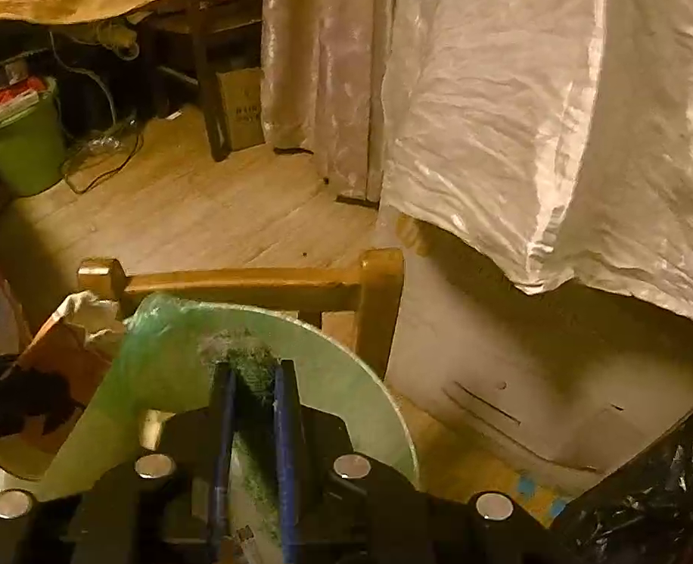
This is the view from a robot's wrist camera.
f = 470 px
Q1. Camera-to-surface at (x=57, y=266) range in centimeters?
A1. About 103.5 centimeters

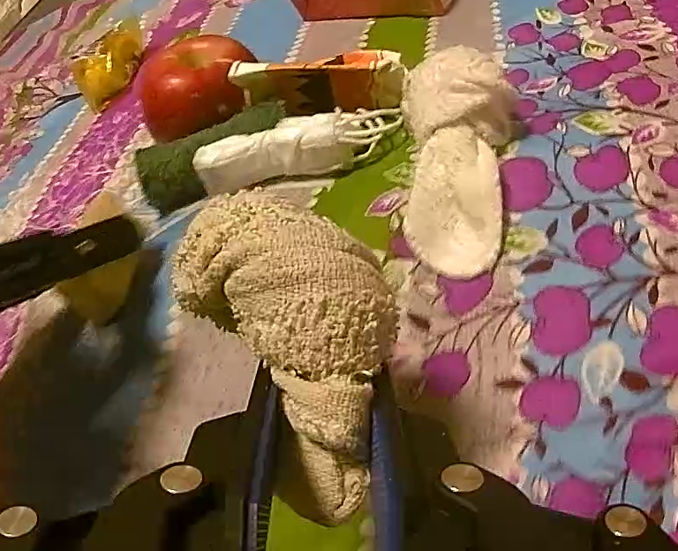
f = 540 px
Q2. Camera-to-surface at (x=60, y=68) range in centimeters?
A2. About 54.4 centimeters

